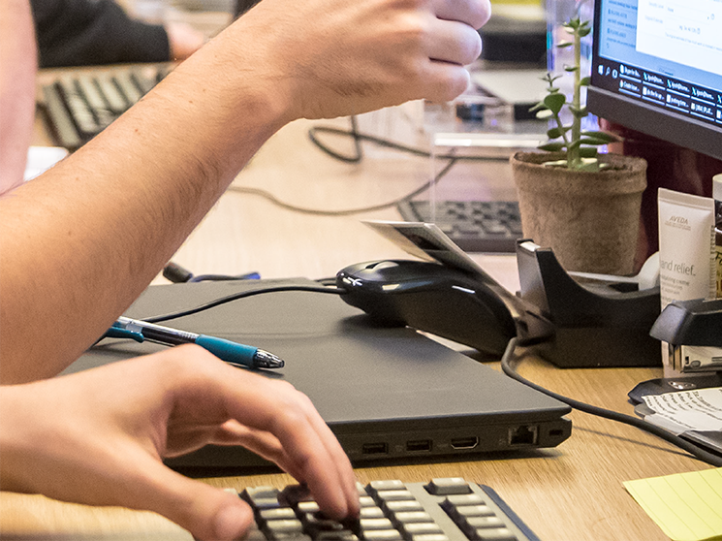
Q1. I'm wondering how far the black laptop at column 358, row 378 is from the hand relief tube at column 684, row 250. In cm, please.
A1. approx. 23.3 centimeters

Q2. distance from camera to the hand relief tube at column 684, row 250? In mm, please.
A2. approx. 1129 millimeters

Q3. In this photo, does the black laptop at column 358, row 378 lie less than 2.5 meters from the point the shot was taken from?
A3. yes

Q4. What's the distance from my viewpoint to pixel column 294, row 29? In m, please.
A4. approx. 1.011 meters

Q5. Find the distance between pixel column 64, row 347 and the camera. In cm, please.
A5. approx. 94.8 centimeters

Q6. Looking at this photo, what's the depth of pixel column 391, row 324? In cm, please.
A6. approx. 115.5 centimeters

